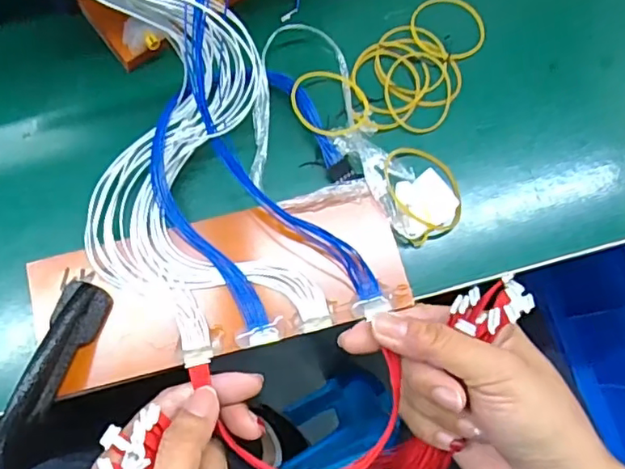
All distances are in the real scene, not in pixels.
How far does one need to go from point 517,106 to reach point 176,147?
0.657ft

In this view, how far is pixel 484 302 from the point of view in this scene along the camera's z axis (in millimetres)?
302

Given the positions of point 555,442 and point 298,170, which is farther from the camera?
point 298,170

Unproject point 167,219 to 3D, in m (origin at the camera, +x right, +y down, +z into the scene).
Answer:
(-0.078, -0.008, 0.309)

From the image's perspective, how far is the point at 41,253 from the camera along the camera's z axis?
0.326 metres

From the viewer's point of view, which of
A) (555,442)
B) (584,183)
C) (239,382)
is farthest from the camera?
(584,183)

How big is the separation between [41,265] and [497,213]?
253mm

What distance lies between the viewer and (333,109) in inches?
13.44

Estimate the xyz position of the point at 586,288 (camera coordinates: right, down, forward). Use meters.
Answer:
(0.374, 0.073, 0.797)

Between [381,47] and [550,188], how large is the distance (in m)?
0.129

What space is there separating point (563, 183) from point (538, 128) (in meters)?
0.036

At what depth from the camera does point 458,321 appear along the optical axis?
0.993ft

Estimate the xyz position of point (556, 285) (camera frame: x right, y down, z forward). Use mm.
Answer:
(347, 73, 829)

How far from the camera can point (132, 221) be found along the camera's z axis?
31.3 cm

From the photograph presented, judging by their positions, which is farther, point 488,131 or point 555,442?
point 488,131

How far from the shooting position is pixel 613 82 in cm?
35.3

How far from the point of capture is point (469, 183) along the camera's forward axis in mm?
333

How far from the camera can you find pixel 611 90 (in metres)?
0.351

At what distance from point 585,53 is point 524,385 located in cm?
21.3

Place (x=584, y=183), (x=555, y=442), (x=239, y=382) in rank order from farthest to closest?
(x=584, y=183) → (x=239, y=382) → (x=555, y=442)

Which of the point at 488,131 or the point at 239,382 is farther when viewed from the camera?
the point at 488,131

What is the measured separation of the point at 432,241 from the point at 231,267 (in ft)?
0.373

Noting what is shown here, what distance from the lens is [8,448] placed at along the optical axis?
0.868 ft
